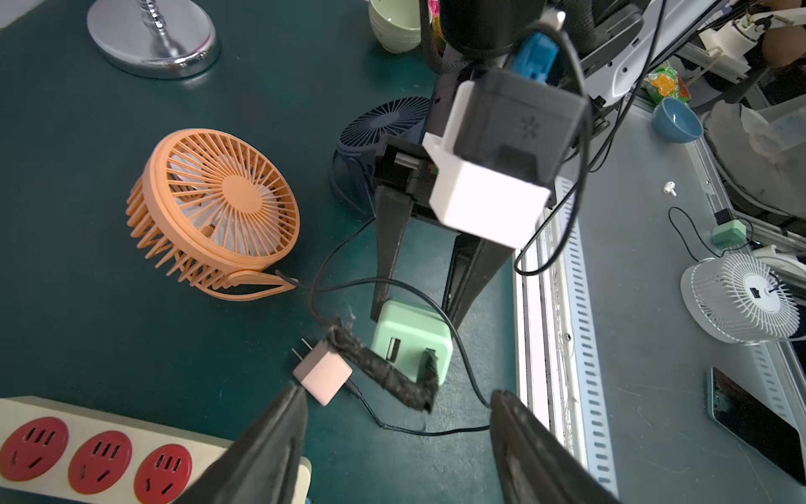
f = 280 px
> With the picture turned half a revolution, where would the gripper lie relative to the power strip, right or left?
left
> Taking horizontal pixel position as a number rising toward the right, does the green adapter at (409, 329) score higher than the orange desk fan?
yes
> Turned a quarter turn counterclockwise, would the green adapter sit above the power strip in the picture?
yes
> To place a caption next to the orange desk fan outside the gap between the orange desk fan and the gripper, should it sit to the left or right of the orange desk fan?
left
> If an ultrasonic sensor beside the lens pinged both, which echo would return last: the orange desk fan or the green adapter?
the orange desk fan
